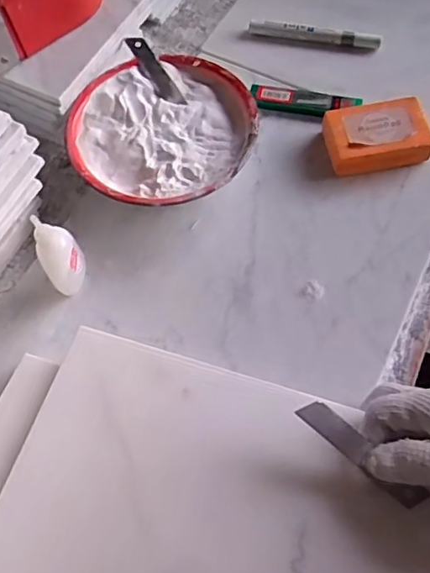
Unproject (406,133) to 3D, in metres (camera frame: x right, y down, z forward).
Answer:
(0.176, -0.140, 0.507)

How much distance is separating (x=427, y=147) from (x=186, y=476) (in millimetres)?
348

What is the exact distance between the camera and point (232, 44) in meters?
0.60

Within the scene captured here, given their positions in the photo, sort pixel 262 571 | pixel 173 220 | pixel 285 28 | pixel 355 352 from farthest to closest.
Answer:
1. pixel 285 28
2. pixel 173 220
3. pixel 355 352
4. pixel 262 571

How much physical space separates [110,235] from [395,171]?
0.27m

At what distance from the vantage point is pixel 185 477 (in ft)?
1.33

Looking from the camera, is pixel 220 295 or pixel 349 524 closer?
pixel 349 524

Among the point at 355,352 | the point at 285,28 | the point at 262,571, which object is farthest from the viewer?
the point at 285,28

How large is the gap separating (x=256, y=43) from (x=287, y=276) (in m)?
0.27

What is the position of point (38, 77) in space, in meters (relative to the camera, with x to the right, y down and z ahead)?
(-0.159, -0.188, 0.513)

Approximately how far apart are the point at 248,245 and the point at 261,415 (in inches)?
6.04

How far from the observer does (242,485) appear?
40.5 cm

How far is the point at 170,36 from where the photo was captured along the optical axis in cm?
62.6

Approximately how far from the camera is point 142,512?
0.40 metres

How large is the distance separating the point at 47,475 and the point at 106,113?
0.995ft

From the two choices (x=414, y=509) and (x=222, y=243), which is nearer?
(x=414, y=509)

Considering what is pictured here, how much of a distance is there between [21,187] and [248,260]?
0.20 meters

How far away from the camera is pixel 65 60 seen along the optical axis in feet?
1.72

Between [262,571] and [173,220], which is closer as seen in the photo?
[262,571]

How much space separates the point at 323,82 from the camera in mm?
576

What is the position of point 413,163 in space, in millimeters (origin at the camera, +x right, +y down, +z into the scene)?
(186, -115, 521)

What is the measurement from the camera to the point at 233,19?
61.1 centimetres

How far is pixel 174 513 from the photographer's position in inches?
15.66
